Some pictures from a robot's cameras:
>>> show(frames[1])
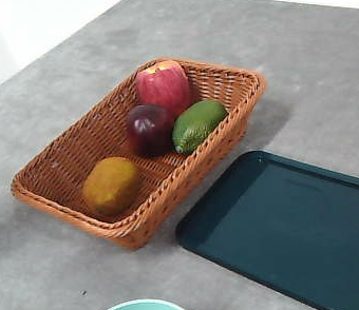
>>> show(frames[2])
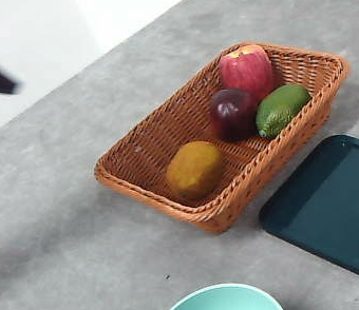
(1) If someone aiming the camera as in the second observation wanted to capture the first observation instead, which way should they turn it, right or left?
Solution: Right.
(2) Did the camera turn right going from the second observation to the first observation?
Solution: Yes.
